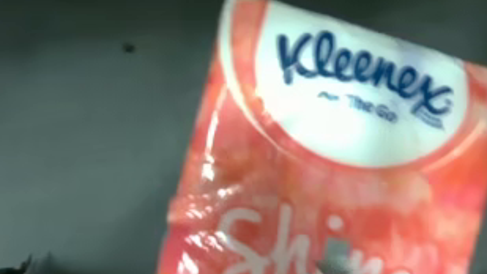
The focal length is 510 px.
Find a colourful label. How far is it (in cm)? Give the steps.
Pixel: (331, 199)
Edge pixels: (177, 192), (469, 259)
Apparent size = √((469 − 177)² + (259 − 192)²) = 300 px
Real size ≈ 4.9 cm
Distance from the camera = focal length × real size / apparent size = 510 × 4.9 / 300 = 8.3 cm
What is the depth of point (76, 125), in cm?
10.9
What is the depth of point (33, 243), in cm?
10.6
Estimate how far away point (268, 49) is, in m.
0.08
